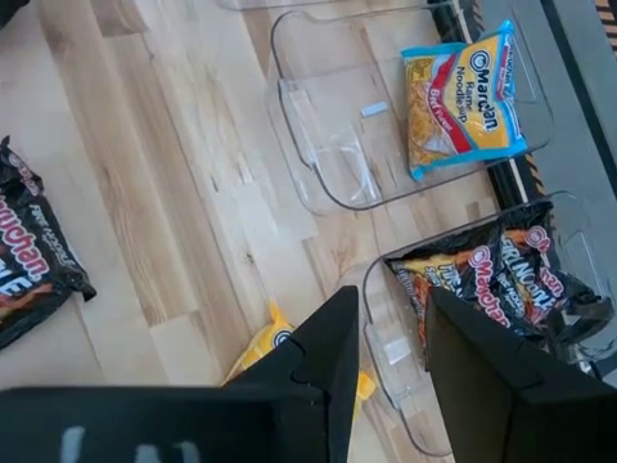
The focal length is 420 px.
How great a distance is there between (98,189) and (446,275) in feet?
1.064

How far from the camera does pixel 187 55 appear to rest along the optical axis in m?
0.417

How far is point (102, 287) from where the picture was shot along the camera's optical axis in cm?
37.3

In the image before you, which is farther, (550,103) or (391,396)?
(550,103)

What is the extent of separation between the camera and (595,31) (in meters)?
1.663

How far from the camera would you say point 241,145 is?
0.419 m

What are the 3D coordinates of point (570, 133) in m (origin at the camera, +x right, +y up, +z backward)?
(1.060, 0.401, -1.558)

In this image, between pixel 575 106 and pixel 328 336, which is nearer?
pixel 328 336

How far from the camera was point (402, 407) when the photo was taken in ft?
1.386

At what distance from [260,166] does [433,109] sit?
0.617 feet

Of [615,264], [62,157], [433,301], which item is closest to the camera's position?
[433,301]

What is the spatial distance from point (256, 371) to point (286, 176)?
1.216 feet

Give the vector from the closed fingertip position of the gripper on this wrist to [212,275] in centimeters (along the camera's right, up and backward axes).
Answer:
(-11.1, -2.2, -28.9)

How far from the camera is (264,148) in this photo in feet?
1.392

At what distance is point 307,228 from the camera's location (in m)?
0.424

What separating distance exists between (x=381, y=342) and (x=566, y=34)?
72.03 inches

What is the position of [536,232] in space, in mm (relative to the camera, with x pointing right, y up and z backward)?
(236, -1, -403)

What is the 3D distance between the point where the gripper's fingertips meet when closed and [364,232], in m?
0.335

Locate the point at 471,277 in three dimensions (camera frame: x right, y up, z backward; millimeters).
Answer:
(156, -44, -383)

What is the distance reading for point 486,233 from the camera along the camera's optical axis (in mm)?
400

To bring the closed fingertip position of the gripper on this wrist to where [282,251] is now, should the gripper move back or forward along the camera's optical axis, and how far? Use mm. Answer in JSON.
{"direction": "forward", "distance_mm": 308}

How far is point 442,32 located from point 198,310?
16.66 inches

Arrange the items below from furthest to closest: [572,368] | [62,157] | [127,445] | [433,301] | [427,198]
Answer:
1. [427,198]
2. [62,157]
3. [433,301]
4. [572,368]
5. [127,445]

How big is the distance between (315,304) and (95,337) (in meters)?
0.190

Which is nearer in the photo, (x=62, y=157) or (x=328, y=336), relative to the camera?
(x=328, y=336)

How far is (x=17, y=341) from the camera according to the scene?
35.4 cm

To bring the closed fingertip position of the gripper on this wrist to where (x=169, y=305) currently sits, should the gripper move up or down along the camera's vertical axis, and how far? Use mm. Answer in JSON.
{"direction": "down", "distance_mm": 47}
